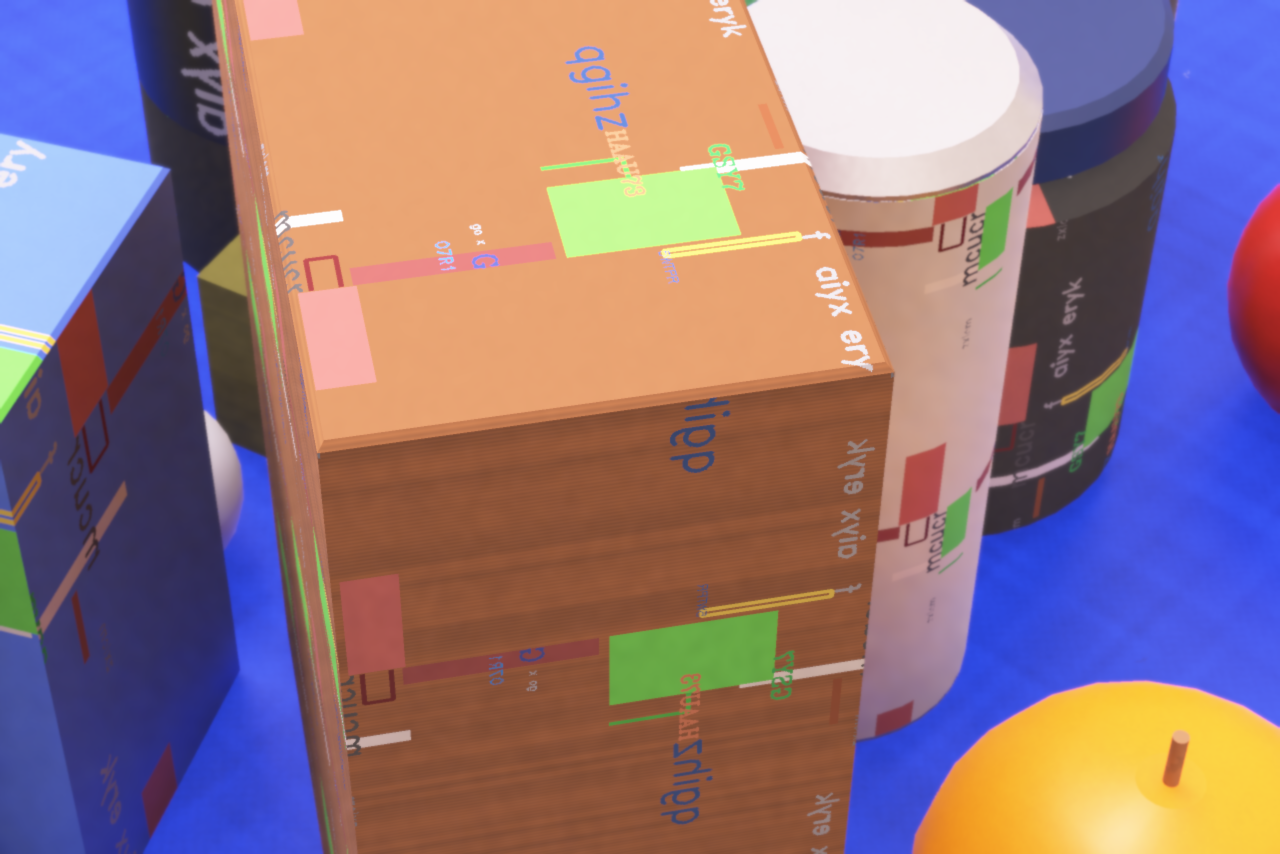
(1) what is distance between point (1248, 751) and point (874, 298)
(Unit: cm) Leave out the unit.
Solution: 8.7
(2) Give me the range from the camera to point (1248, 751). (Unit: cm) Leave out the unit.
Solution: 40.9
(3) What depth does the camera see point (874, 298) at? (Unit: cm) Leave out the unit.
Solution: 41.2
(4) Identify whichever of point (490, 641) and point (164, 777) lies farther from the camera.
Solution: point (164, 777)
